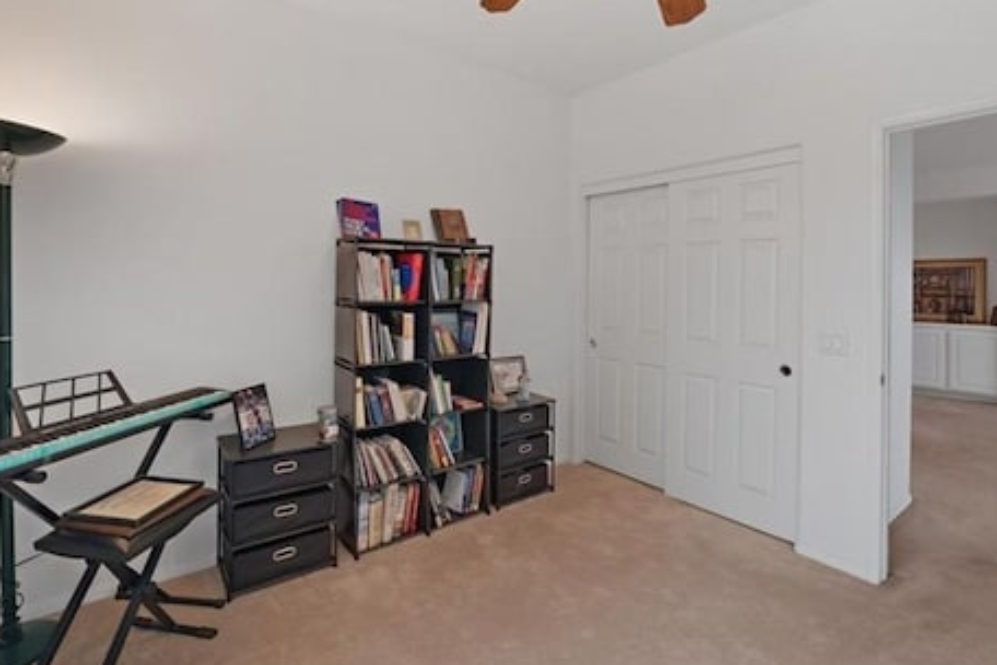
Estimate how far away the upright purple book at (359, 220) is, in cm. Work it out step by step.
Edges: (337, 218), (380, 218)
Real span ≈ 23.7 cm
Apparent span = 380 - 337 = 43 px
Focal length ≈ 550 px
Depth = focal length * real span / apparent span = 550 * 23.7 / 43 = 303.1 cm
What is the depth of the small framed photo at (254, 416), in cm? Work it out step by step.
Edges: (247, 386), (259, 447)
Real span ≈ 28.0 cm
Apparent span = sqrt((259 - 247)^2 + (447 - 386)^2) = 62 px
Depth = focal length * real span / apparent span = 550 * 28.0 / 62 = 248.4 cm
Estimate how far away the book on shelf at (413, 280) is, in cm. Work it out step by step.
Edges: (411, 251), (411, 302)
Real span ≈ 27.2 cm
Apparent span = 302 - 251 = 51 px
Depth = focal length * real span / apparent span = 550 * 27.2 / 51 = 293.3 cm
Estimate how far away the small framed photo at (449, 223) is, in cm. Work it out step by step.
Edges: (431, 208), (475, 240)
Real span ≈ 33.2 cm
Apparent span = sqrt((475 - 431)^2 + (240 - 208)^2) = 54 px
Depth = focal length * real span / apparent span = 550 * 33.2 / 54 = 338.1 cm
